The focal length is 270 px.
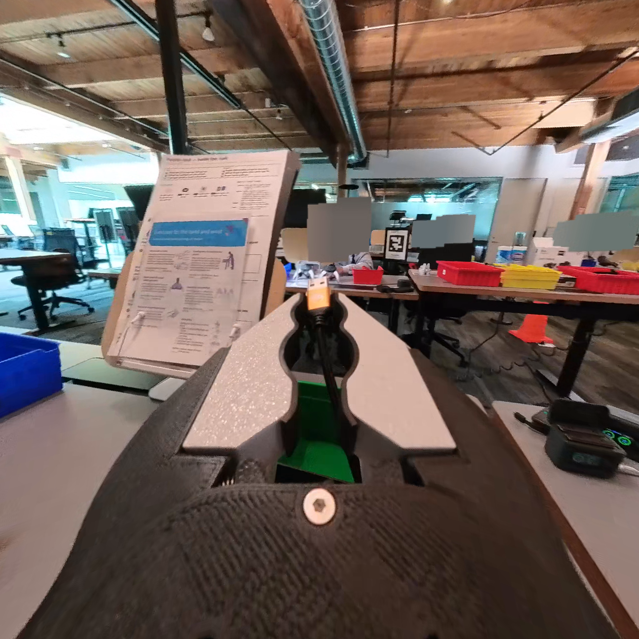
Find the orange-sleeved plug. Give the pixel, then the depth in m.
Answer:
(318, 294), 0.138 m

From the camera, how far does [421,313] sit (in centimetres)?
185.6

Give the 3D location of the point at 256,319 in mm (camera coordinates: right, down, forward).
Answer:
(-106, 0, 450)

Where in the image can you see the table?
[587,512]

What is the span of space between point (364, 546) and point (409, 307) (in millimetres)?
2317

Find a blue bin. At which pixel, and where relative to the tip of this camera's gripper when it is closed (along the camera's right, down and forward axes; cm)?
(27, 370), offset (-54.3, 10.9, 34.7)

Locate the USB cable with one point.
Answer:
(326, 363)

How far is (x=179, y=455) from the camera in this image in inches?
2.43

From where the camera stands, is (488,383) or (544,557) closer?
(544,557)

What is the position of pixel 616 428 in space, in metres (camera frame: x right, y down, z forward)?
(0.479, 0.176, 0.432)

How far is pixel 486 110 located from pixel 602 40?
2.25 m

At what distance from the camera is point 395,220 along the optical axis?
4.22 meters

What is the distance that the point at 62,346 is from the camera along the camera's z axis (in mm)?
766

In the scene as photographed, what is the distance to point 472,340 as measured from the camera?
2836mm

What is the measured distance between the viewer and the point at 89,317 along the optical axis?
3245mm

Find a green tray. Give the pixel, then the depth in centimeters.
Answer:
(314,446), 43.3 centimeters

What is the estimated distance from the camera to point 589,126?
4.25 metres

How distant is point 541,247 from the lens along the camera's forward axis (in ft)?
6.02

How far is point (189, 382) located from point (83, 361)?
2.741ft

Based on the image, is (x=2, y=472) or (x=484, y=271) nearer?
(x=2, y=472)

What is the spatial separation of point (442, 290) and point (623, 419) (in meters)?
1.17
